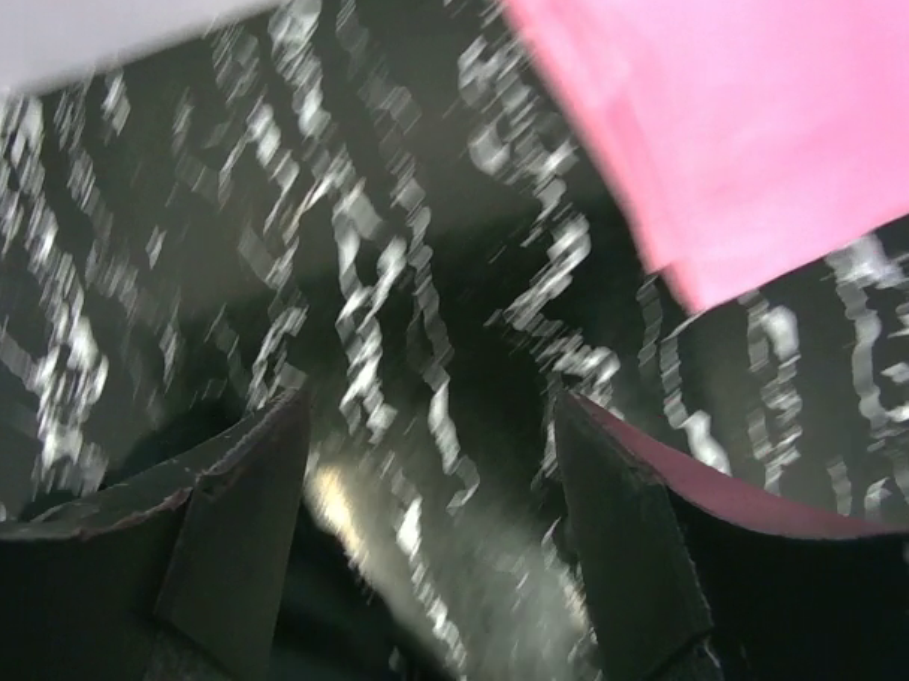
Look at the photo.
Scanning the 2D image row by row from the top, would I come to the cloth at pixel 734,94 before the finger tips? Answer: Yes
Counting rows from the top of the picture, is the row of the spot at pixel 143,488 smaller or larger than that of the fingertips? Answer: Larger
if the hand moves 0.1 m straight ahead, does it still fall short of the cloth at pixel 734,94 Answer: Yes
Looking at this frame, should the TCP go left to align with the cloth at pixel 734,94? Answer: No
